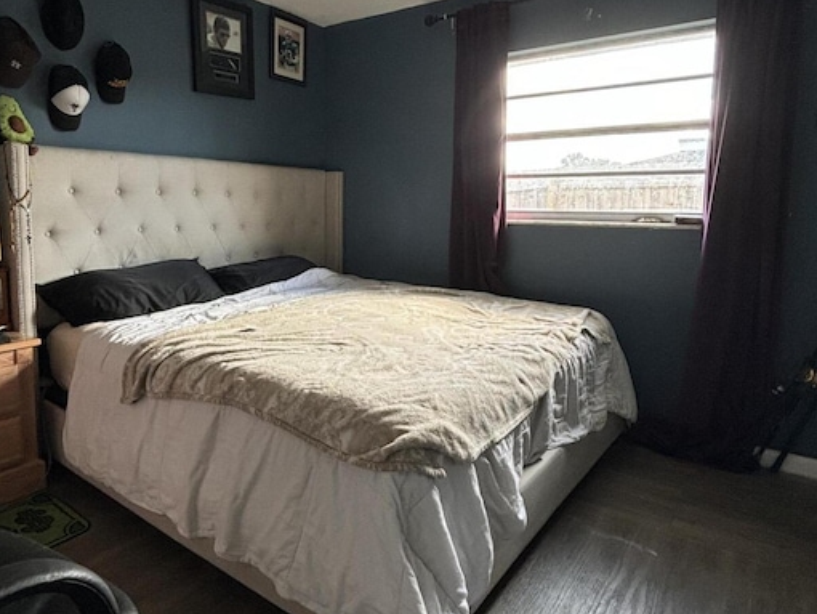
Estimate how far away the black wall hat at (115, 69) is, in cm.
270.7
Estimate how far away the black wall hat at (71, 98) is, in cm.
252.3
